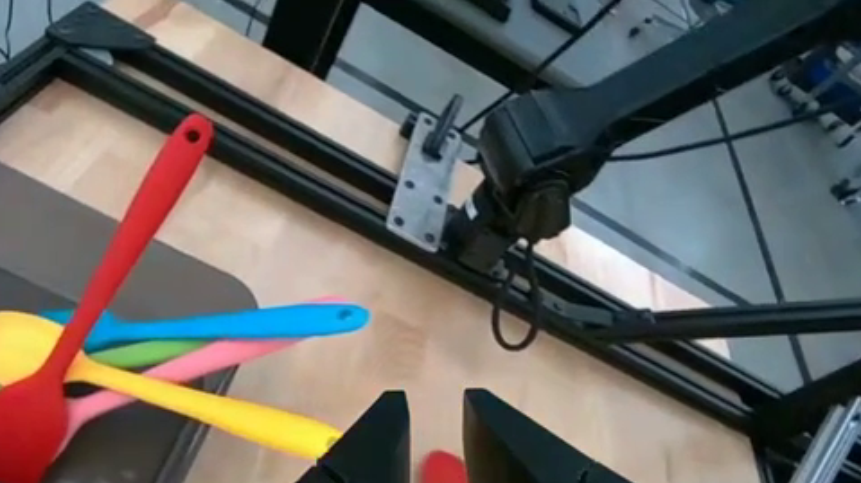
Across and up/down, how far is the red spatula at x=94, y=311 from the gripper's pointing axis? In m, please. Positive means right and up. -0.139, -0.036
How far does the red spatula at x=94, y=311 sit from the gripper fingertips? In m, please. 0.208
